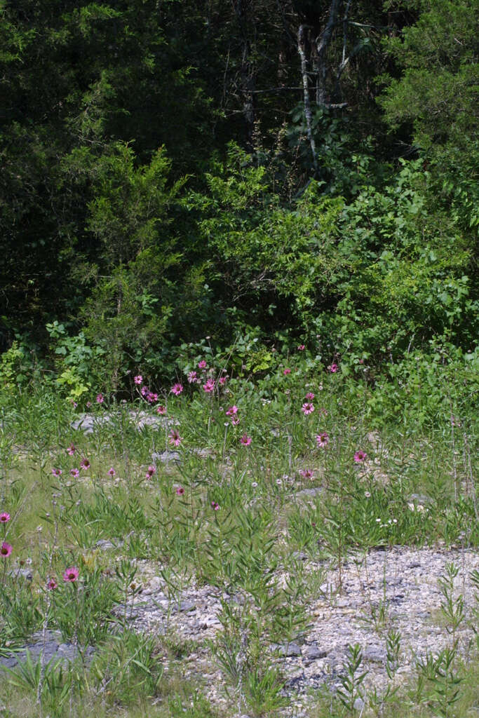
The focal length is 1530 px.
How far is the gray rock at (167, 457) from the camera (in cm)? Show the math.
Opposite edges: (152, 459), (179, 455)
Physical span ≈ 19.4 cm
Span in the image = √((179 − 152)² + (459 − 455)²) = 27 px
Depth = focal length × physical span / span in the image = 1530 × 19.4 / 27 = 1099.3 cm
